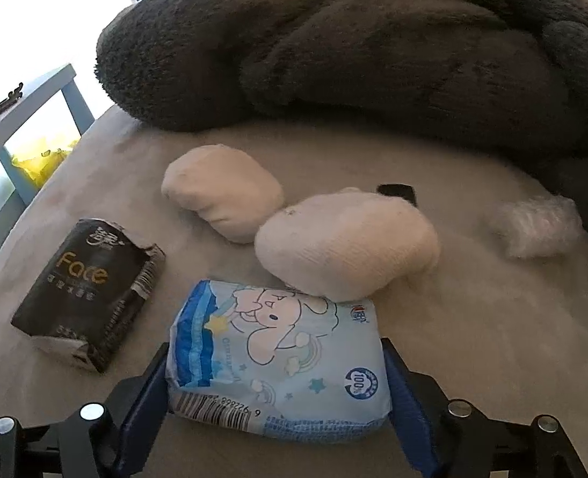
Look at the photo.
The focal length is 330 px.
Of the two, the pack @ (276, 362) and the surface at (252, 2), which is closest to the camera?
pack @ (276, 362)
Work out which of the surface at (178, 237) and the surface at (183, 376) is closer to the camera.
surface at (183, 376)
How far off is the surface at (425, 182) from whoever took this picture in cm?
19.9
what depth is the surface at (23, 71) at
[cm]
87.5
